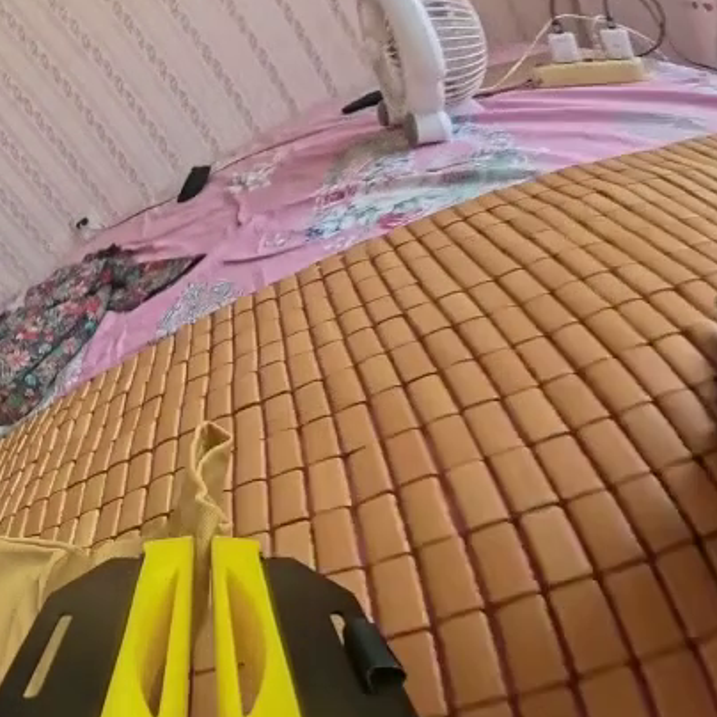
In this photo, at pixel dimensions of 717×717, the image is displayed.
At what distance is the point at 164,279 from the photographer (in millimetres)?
619

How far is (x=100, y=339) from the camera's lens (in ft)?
1.779

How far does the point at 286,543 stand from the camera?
215mm

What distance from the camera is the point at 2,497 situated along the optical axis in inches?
14.15

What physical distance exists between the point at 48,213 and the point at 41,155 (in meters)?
0.173

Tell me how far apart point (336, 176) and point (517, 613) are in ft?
1.984

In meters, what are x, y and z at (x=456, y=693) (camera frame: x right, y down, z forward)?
(0.039, 0.103, 0.140)

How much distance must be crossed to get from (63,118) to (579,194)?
1.284m

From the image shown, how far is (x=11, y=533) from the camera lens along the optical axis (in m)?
0.305

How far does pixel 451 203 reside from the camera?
468 mm

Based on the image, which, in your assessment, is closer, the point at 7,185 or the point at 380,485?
the point at 380,485

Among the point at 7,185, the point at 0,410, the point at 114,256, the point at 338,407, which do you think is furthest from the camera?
the point at 7,185

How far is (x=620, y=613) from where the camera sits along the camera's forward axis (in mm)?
147

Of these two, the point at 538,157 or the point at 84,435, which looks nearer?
the point at 84,435

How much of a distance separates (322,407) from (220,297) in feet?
0.826

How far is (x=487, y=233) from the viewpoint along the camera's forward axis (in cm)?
38.9

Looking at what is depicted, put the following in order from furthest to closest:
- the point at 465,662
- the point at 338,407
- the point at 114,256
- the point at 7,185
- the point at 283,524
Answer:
the point at 7,185 → the point at 114,256 → the point at 338,407 → the point at 283,524 → the point at 465,662

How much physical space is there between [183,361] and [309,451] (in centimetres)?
19.4

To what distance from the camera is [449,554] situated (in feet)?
0.611

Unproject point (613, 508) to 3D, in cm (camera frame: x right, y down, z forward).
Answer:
(10.0, 4.8, 18.1)

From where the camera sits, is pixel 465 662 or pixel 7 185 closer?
pixel 465 662

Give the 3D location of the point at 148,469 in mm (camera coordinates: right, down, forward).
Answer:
(-136, 68, 301)

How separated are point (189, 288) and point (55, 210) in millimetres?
1022
